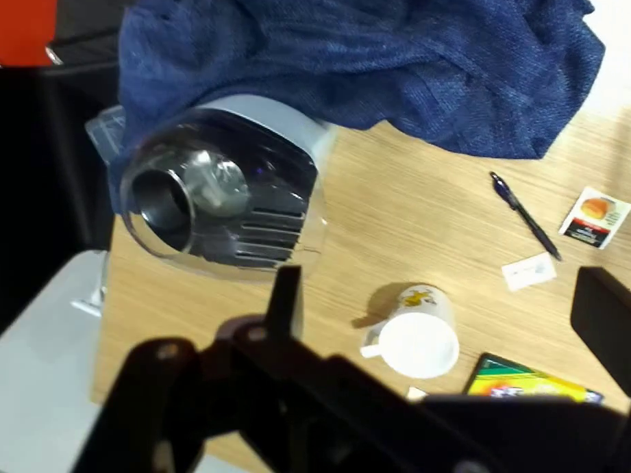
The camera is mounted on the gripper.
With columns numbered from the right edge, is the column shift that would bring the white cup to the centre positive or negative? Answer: Positive.
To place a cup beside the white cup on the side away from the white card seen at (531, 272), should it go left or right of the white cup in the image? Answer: Left.
